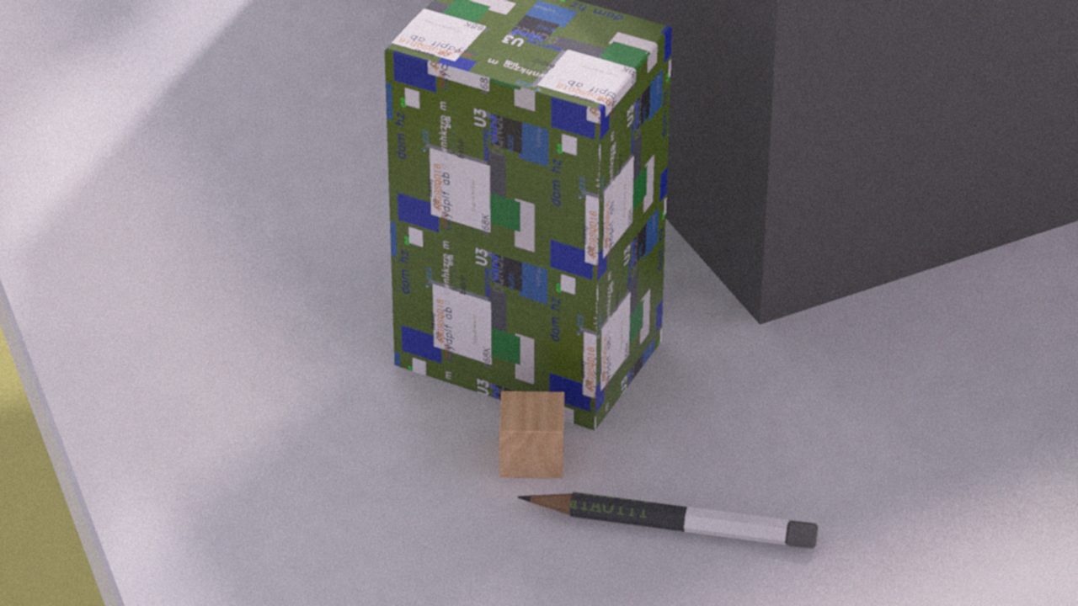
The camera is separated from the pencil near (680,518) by 131 cm.
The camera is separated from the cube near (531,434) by 132 cm.
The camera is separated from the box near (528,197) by 130 cm.
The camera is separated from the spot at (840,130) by 137 cm.
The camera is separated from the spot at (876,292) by 143 cm.
